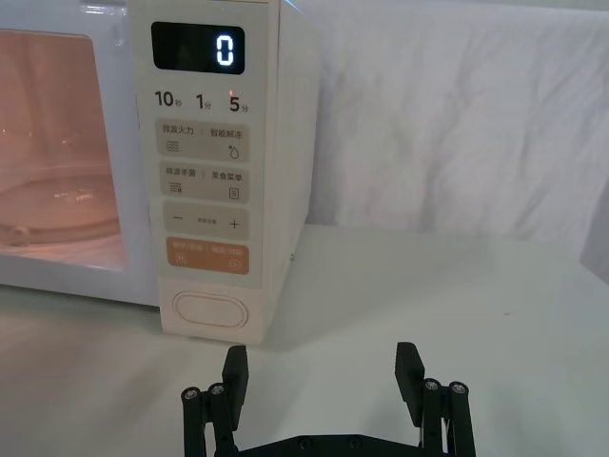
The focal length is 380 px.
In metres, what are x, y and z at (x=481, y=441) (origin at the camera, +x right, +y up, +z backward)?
(0.115, -0.136, -0.241)

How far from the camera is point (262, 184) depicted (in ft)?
0.765

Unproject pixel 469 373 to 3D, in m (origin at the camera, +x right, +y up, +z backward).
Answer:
(0.132, -0.113, -0.295)

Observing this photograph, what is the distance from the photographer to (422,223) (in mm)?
605

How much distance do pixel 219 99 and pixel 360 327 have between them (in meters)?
0.227

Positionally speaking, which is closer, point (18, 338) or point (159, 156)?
point (159, 156)

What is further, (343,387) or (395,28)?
(395,28)

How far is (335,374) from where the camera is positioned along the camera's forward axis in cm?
28.6

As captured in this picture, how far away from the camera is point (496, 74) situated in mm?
512

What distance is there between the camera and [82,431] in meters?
0.227

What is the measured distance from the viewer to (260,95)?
212 millimetres

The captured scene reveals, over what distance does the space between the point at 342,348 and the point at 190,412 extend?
18.8 centimetres

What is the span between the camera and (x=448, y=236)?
1.748 ft

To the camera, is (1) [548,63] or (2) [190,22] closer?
(2) [190,22]

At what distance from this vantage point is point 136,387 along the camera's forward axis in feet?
0.852

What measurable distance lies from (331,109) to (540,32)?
28.9 cm

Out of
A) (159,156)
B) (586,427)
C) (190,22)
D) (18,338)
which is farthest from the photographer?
(18,338)

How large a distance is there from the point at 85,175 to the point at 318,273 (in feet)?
1.106

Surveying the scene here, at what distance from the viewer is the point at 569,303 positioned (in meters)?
0.396

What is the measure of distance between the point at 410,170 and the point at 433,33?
18.9 centimetres

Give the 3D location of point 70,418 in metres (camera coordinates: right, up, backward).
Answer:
(-0.147, -0.118, -0.234)

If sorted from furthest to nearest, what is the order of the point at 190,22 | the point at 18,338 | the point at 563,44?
1. the point at 563,44
2. the point at 18,338
3. the point at 190,22

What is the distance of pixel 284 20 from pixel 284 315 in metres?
0.239
